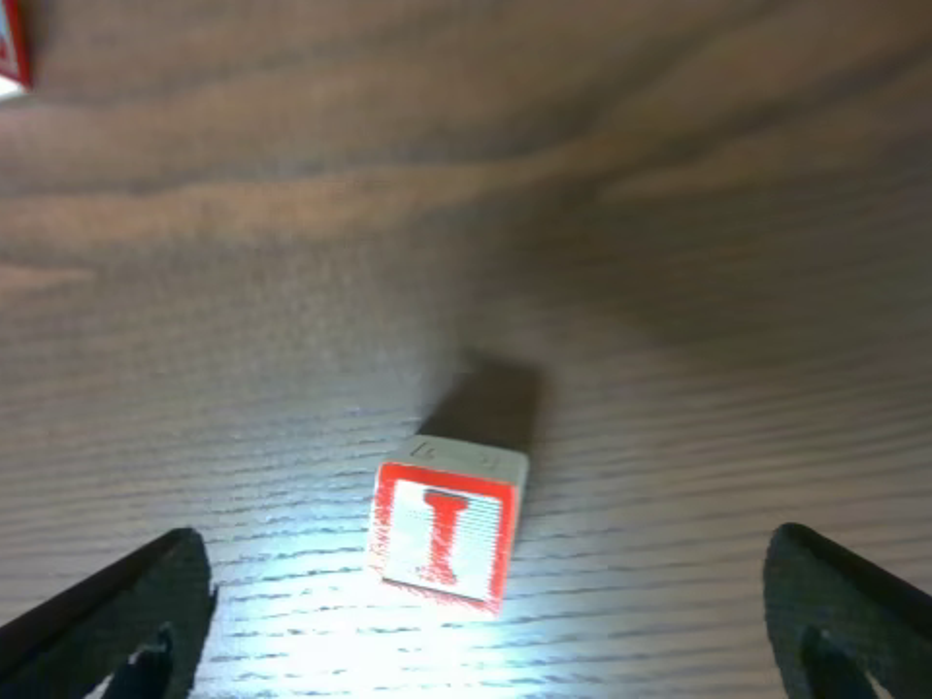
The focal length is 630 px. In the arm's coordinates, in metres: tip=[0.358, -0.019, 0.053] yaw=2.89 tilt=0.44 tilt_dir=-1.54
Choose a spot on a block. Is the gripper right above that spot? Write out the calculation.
Block: pixel (451, 482)
Spot straight below the gripper: (500, 514)
Gap right in the image: about -0.011 m
Gap up in the image: about 0.006 m
Image right, in the arm's axes = (cos(yaw), sin(yaw)) = (cos(2.89), sin(2.89)) = (-0.969, 0.249)
Image up, in the arm's axes = (-sin(yaw), cos(yaw)) = (-0.249, -0.969)
Move = gap right * image right + gap up * image up = -0.011 * (-0.969, 0.249) + 0.006 * (-0.249, -0.969) = (0.009, -0.009) m
Target = tip + move = (0.358, -0.019) + (0.009, -0.009) = (0.367, -0.028) m
Distance to move = sqrt(0.009^2 + (-0.009)^2) = 0.013 m
Lined up (within 0.02 m)? 0.013 < 0.02, so yes
